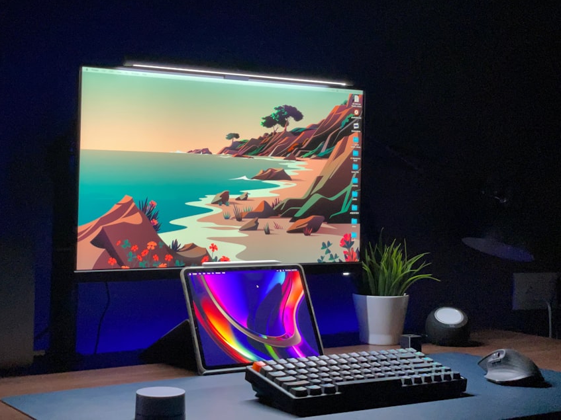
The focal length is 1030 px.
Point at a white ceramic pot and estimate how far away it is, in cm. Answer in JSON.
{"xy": [381, 318], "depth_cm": 207.2}
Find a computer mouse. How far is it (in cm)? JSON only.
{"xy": [510, 368], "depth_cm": 171.9}
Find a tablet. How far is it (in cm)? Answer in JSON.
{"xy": [248, 315], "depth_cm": 185.8}
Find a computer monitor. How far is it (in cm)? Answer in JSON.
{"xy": [214, 168], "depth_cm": 200.9}
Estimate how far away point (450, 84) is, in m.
2.530
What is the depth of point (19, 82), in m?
1.992
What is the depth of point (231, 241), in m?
2.017
